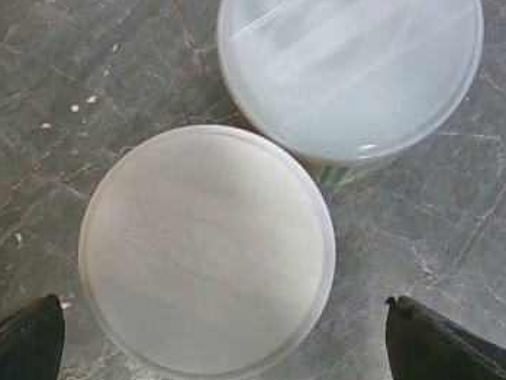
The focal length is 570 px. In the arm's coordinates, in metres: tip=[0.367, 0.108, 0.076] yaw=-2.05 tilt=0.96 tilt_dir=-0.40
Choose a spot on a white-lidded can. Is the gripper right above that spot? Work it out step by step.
White-lidded can: at (350, 26)
Going straight down, the gripper lands at: (221, 316)
Offset right in the picture: about 0.034 m
Offset up in the picture: about 0.074 m
Picture right, in the arm's axes = (cos(yaw), sin(yaw)) = (cos(-2.05), sin(-2.05)) = (-0.461, -0.887)
Picture up, in the arm's axes = (-sin(yaw), cos(yaw)) = (0.887, -0.461)
Move = offset right * picture right + offset up * picture up = 0.034 * (-0.461, -0.887) + 0.074 * (0.887, -0.461) = (0.050, -0.064) m
New position = tip + move = (0.367, 0.108) + (0.050, -0.064) = (0.417, 0.044) m
Length of the move = sqrt(0.050^2 + (-0.064)^2) = 0.081 m
Lined up (within 0.02 m)? 0.081 >= 0.02, so no
